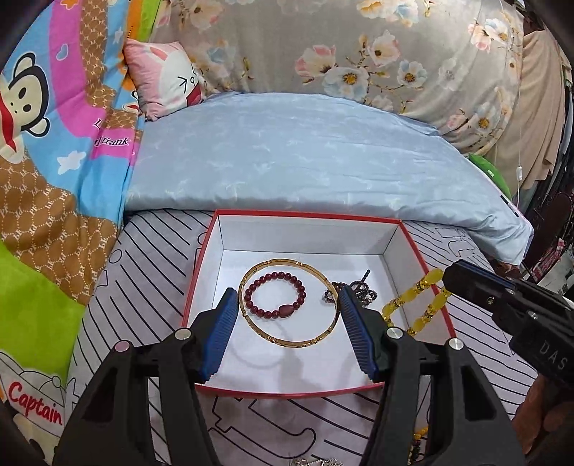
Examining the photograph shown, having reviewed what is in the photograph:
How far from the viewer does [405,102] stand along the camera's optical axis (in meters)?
0.866

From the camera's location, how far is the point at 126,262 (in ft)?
0.778

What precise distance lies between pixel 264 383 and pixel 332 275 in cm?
14.9

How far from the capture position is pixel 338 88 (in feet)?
2.831

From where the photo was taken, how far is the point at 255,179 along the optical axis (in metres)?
0.341

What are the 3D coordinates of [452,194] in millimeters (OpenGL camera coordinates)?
(407, 95, -424)

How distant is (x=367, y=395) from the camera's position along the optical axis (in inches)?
6.18

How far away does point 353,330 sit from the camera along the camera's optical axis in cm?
9.1

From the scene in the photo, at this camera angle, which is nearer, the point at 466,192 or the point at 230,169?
the point at 230,169

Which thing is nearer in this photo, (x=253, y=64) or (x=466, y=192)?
(x=466, y=192)

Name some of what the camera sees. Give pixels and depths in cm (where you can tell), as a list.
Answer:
- dark purple bead bracelet (362, 293)
- light blue pillow (298, 154): 42.7 cm
- dark red bead bracelet (275, 300)
- red box (294, 393)
- colourful monkey blanket (47, 179)
- gold bangle (287, 339)

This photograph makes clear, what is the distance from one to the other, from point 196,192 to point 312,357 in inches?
10.48

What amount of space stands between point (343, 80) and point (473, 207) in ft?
2.626

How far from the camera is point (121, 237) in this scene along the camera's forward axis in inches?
10.56

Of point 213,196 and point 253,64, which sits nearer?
point 213,196

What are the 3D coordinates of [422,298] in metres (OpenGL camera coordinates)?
(0.146, -0.070, -0.197)

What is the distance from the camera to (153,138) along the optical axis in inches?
17.83

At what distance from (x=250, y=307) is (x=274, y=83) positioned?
0.984 m
